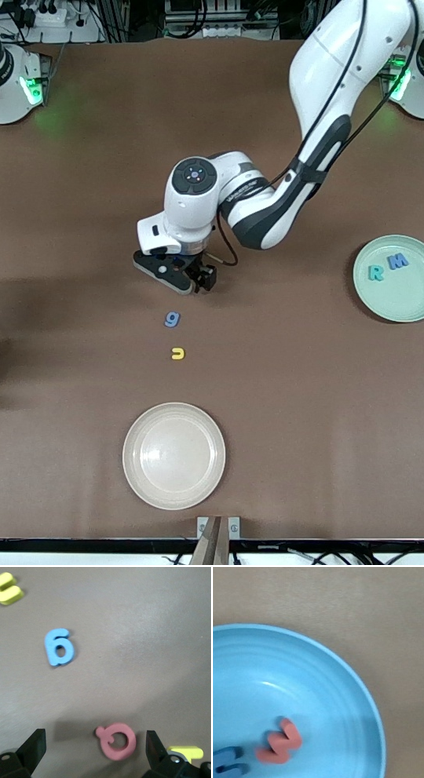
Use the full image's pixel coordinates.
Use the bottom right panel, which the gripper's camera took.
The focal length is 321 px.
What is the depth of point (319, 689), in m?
0.232
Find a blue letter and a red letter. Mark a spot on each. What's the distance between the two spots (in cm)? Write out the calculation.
Blue letter: at (227, 772), depth ~ 23.0 cm
Red letter: at (279, 743), depth ~ 23.2 cm
Gap in the image plane ~ 4.3 cm
Depth gap = 23.2 - 23.0 = 0.2 cm
Total distance = sqrt(gap in the image plane**2 + depth gap**2) = sqrt(4.3**2 + 0.2**2) = 4.3 cm
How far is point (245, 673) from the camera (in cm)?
22.4
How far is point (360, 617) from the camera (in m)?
0.236
